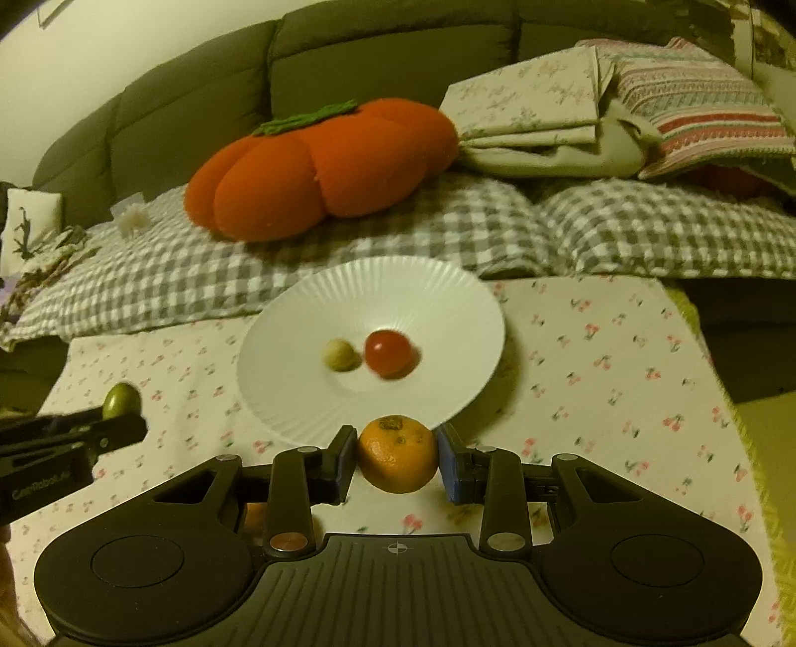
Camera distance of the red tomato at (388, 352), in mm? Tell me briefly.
The distance between the lens and the red tomato at (388, 352) is 286 mm.
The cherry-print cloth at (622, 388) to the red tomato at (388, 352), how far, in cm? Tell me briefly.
The distance from the cherry-print cloth at (622, 388) to the red tomato at (388, 352) is 18.7 cm.
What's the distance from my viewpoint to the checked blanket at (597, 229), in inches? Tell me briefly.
From the viewpoint of this photo, the checked blanket at (597, 229) is 13.9 in away.
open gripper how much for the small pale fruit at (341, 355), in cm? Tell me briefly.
The physical width of the small pale fruit at (341, 355) comes out to 3.2 cm.
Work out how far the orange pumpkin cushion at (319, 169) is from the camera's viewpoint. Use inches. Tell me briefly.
Along the camera's viewing axis, the orange pumpkin cushion at (319, 169) is 13.5 in out.
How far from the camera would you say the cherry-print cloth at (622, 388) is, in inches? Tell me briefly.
The camera sees the cherry-print cloth at (622, 388) at a depth of 9.8 in.
